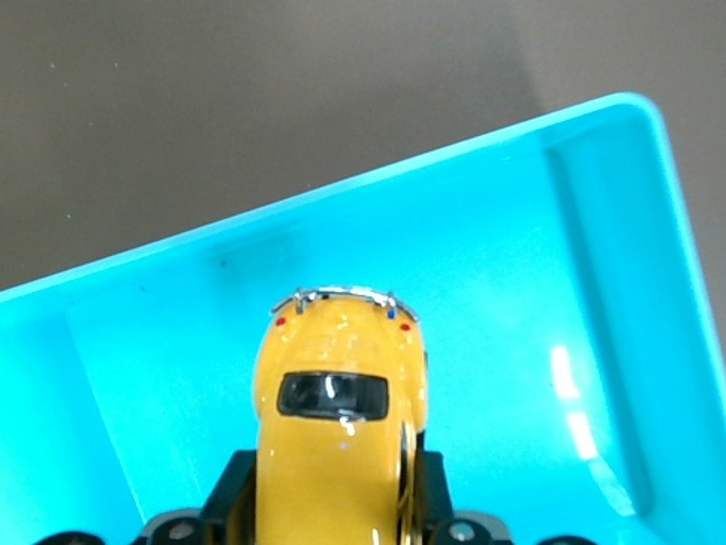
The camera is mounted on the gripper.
Operator: Between the spot at pixel 216,419 and the yellow beetle car, which is further from where the shot was taken?
Robot: The spot at pixel 216,419
Operator: The spot at pixel 541,95 is how far from the camera? A rough figure will do.
Robot: 12 inches
Operator: Between the spot at pixel 581,533 and the spot at pixel 262,193, how far is it? A rough figure will do.
Robot: 10 inches
Operator: Where in the image do you see the open turquoise bin, and how far from the camera (in inches)?
Robot: 651,348, 11 inches
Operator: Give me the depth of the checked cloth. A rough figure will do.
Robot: Not in frame
